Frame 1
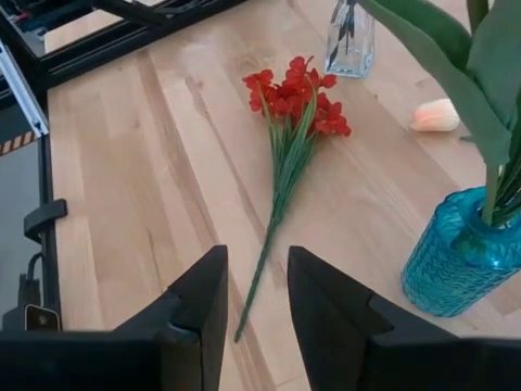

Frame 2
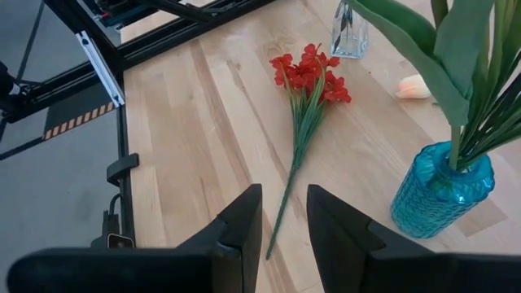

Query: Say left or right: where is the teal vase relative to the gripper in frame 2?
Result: right
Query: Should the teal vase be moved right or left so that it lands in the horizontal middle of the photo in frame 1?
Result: left
